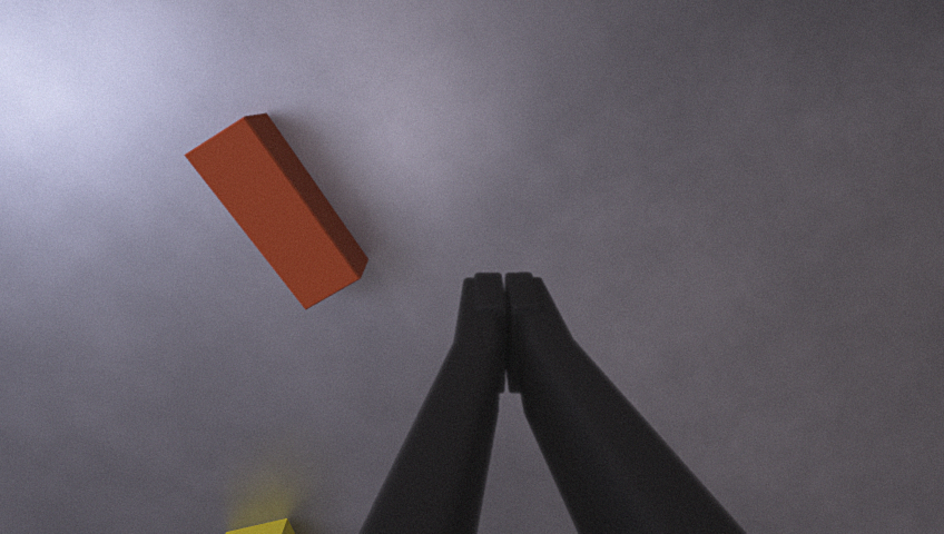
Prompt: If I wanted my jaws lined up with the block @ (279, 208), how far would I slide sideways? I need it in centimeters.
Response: 8.1 centimeters left, approximately.

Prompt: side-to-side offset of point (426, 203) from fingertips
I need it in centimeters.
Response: Estimate: 2.6 centimeters left.

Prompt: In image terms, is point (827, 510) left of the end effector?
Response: No

